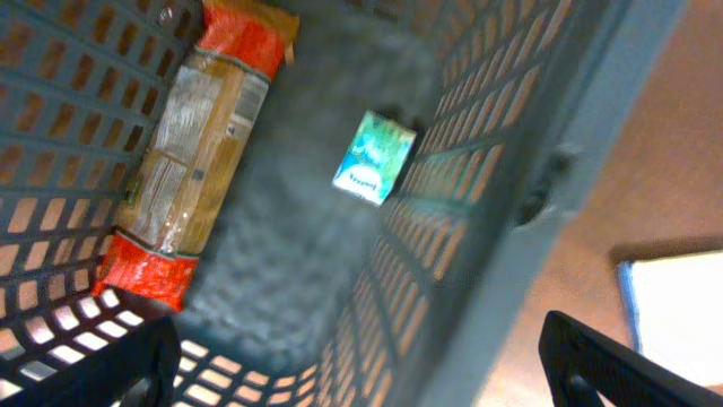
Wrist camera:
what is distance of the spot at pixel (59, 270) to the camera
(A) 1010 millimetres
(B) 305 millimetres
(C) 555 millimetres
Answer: B
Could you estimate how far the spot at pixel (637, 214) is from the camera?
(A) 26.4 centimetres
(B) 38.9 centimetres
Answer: B
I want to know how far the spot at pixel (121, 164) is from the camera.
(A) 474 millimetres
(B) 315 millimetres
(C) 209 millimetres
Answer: B
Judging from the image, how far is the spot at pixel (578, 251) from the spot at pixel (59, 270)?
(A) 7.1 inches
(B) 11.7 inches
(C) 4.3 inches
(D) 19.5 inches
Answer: D
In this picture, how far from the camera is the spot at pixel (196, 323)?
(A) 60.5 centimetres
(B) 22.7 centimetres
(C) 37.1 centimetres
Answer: C
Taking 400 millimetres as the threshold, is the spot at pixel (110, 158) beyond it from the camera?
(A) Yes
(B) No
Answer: B
